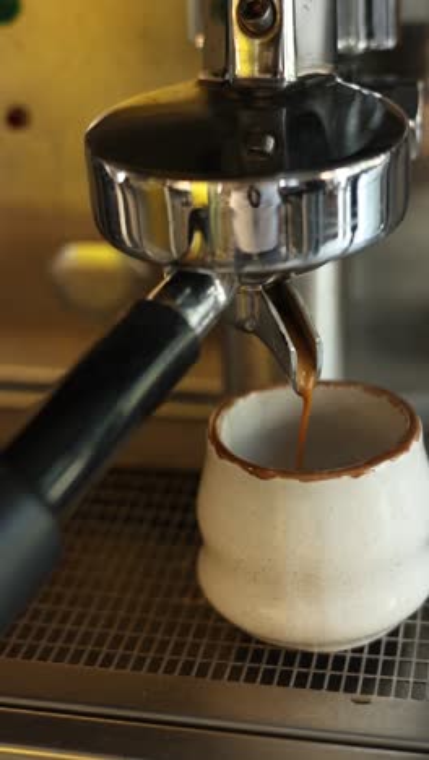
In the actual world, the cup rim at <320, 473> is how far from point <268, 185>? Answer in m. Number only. 0.11
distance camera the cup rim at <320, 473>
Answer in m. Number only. 0.53
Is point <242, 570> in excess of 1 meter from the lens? no
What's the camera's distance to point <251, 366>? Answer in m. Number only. 0.62
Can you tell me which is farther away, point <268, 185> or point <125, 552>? point <125, 552>
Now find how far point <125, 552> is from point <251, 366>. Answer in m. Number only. 0.08
